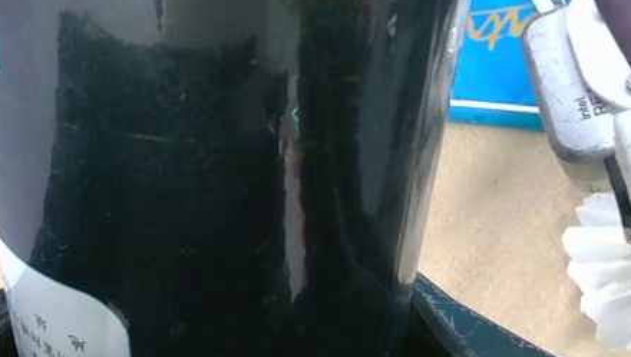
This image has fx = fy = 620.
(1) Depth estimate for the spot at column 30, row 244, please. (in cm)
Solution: The depth is 7.3 cm.
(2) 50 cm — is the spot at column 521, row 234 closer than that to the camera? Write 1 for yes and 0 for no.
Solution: 1
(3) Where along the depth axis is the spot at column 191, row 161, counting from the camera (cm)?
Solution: I'd estimate 6.3 cm.
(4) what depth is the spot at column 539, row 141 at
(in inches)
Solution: It's roughly 12.0 in from the lens.
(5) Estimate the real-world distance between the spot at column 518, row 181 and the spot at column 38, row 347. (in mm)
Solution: Looks like 261 mm.
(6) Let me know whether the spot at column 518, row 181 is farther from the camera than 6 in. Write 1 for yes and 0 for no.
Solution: 1
